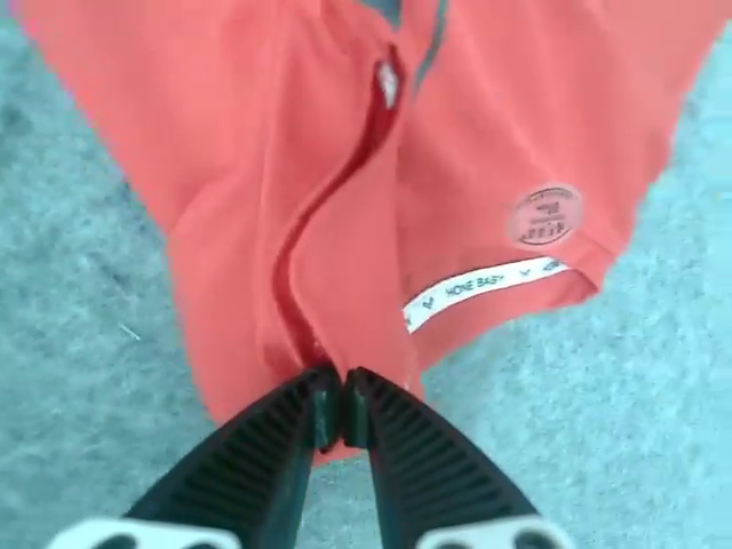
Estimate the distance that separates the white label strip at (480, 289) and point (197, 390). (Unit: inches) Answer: ~4.0 inches
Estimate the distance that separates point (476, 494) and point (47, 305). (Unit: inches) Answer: ~5.0 inches
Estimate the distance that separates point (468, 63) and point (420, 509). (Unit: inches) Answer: ~4.7 inches
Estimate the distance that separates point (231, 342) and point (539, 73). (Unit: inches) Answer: ~4.7 inches
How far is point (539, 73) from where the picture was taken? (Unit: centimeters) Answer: The depth is 15.4 centimeters.
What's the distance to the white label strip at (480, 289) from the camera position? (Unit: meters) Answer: Close to 0.172 meters.
